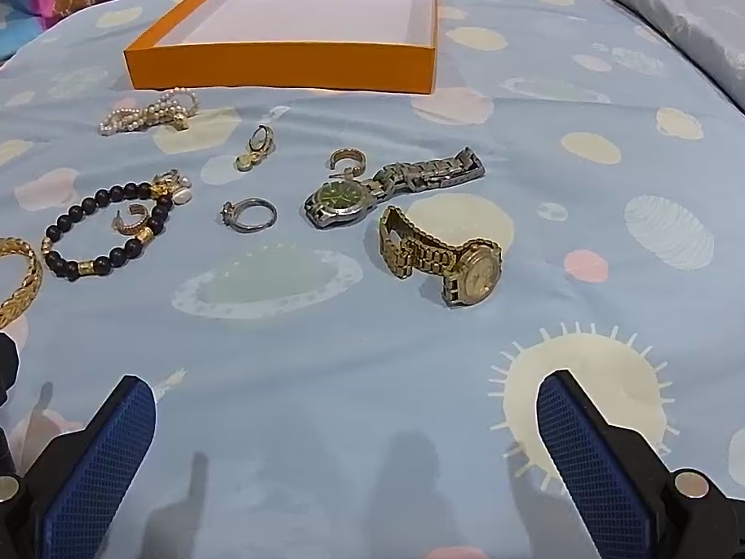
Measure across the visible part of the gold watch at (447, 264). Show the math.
Physical size ≈ 4.9 cm
Endpoints: (379, 241), (497, 282)
Size in pixels = √((497 - 379)² + (282 - 241)²) = 125 px
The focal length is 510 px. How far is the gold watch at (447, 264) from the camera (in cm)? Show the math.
Depth = focal length · physical size / size in pixels = 510 · 4.9 / 125 = 20.0 cm
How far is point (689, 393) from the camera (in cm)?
14.7
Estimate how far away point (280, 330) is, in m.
0.18
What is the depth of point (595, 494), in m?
0.08
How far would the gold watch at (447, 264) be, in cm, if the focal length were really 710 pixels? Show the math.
Depth = focal length · physical size / size in pixels = 710 · 4.9 / 125 = 27.8 cm
